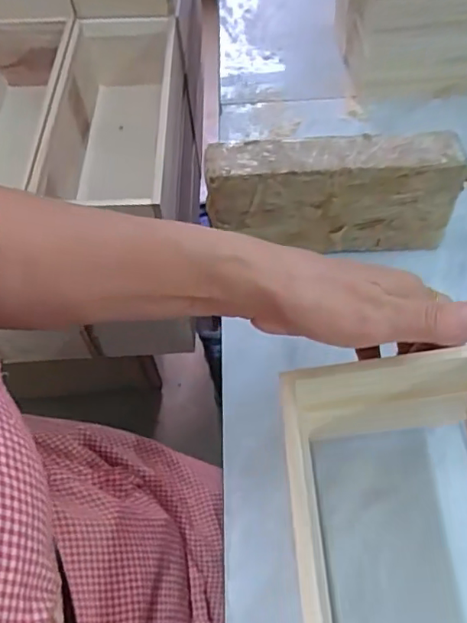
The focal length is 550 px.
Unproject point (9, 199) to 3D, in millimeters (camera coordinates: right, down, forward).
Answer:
(-128, -65, 330)

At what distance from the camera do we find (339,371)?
12.65 inches

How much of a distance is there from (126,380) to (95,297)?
912mm

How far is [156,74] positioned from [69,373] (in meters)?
0.673

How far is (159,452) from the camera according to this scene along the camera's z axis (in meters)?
0.507

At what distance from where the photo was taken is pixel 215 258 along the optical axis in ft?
0.976

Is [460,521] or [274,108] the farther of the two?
[274,108]

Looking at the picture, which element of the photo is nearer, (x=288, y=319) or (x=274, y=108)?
(x=288, y=319)

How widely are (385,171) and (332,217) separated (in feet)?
0.201

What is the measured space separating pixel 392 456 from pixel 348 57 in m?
0.512

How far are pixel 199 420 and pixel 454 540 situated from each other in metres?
0.882

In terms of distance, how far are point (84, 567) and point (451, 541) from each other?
243 millimetres

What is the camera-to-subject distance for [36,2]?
2.315ft

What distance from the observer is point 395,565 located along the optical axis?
0.356m

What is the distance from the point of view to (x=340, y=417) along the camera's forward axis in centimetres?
36.6

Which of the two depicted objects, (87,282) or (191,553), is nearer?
(87,282)

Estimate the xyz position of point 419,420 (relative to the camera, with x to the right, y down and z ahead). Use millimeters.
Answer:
(127, 74, 367)

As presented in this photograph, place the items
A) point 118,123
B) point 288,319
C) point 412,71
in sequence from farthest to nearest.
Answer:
point 118,123 > point 412,71 > point 288,319

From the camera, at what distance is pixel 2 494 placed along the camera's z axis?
0.690 ft

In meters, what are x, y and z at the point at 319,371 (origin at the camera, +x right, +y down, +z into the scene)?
(0.051, 0.035, 0.323)

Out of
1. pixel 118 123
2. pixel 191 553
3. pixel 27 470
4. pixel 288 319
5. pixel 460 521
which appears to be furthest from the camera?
pixel 118 123

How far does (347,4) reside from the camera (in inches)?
25.91

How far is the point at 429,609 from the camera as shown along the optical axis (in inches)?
13.37
